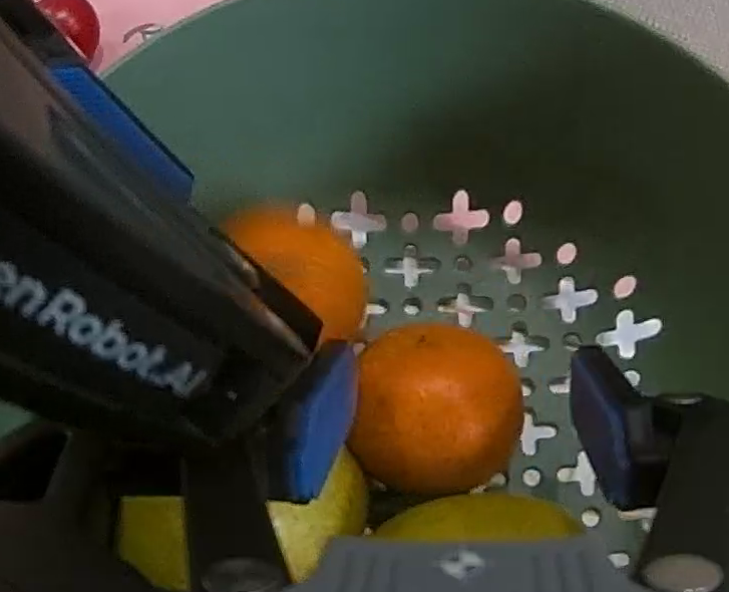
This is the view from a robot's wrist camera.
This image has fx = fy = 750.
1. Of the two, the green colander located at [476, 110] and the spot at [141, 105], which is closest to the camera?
The nearer one is the spot at [141, 105].
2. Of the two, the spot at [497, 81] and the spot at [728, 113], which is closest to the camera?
The nearer one is the spot at [728, 113].
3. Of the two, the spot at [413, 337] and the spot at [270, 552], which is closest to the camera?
The nearer one is the spot at [270, 552].
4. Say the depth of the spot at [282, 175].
It's 21.5 centimeters away.
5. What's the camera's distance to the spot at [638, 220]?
I'd estimate 19.5 centimeters.
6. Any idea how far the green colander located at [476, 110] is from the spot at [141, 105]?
Roughly 9.0 centimeters in a straight line.
